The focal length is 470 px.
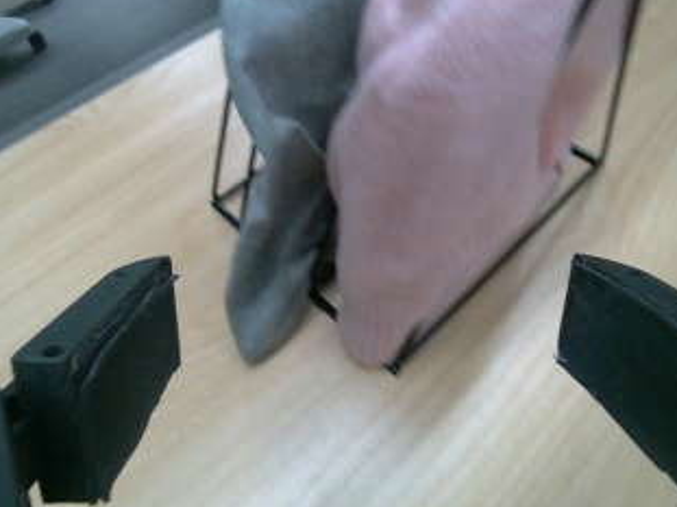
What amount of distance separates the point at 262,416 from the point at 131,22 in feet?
5.66

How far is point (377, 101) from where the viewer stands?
0.13m

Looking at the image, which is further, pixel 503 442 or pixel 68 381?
pixel 503 442

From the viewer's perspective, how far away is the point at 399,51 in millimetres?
120

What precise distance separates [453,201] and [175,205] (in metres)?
0.22

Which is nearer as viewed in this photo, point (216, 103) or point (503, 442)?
point (503, 442)

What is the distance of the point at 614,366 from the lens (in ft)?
0.28

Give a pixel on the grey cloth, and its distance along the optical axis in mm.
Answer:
[279,209], 202 mm

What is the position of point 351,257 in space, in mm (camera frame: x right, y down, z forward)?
(5, 2, 176)

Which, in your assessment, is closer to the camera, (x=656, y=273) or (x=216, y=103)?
(x=656, y=273)

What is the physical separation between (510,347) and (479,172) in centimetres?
13.2

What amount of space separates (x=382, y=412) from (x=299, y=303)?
0.07 m

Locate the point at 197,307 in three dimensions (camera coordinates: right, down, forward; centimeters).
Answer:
(-7.9, 3.0, 26.1)

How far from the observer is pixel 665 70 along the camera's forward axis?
34.4 cm

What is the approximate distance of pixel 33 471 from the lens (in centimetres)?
6.4

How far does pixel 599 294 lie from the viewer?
88mm

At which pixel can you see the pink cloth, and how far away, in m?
(453,155), 0.126 m

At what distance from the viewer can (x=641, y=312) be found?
7.8 centimetres

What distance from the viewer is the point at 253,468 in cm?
21.3
